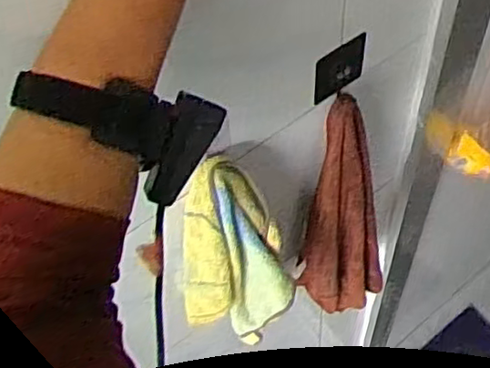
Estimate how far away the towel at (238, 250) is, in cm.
72.7
